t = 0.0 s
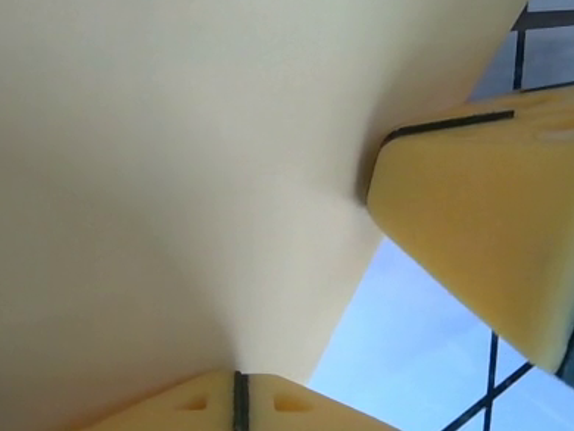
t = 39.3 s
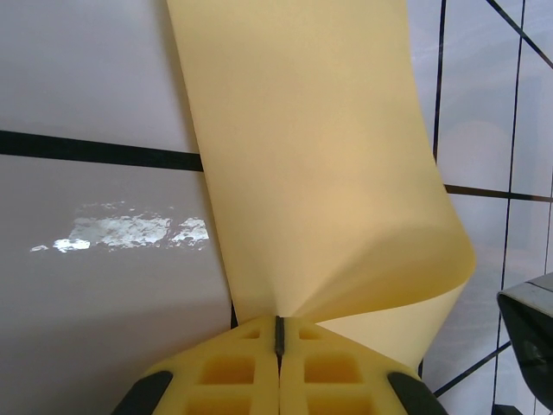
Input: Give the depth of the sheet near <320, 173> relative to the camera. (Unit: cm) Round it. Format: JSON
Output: {"result_cm": 10}
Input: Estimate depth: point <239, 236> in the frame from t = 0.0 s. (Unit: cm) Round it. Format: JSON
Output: {"result_cm": 9}
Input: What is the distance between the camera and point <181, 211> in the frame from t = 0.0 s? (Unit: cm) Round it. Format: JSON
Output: {"result_cm": 8}
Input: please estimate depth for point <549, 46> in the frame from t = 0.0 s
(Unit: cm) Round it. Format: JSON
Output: {"result_cm": 15}
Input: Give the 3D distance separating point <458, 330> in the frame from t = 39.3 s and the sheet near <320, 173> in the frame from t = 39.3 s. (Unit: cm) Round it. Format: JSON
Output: {"result_cm": 13}
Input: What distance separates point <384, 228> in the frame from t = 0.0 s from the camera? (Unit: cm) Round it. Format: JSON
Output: {"result_cm": 11}
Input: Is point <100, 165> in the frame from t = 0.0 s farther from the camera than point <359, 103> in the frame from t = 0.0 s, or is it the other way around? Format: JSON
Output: {"result": "point <359, 103> in the frame from t = 0.0 s"}
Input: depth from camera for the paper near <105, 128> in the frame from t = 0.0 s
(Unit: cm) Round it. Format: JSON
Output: {"result_cm": 7}
